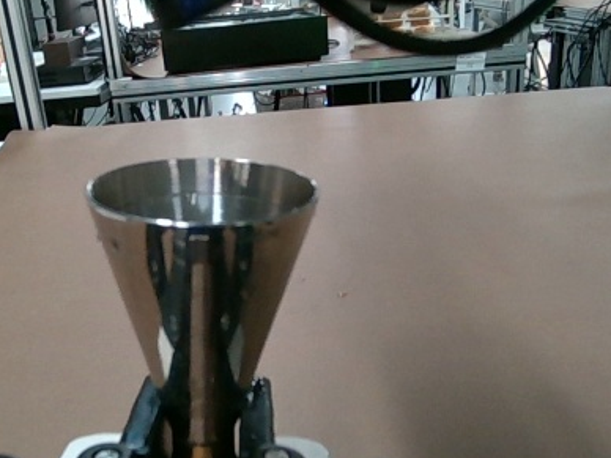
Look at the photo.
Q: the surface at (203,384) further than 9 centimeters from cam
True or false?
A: true
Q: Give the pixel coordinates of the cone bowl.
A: (200,268)
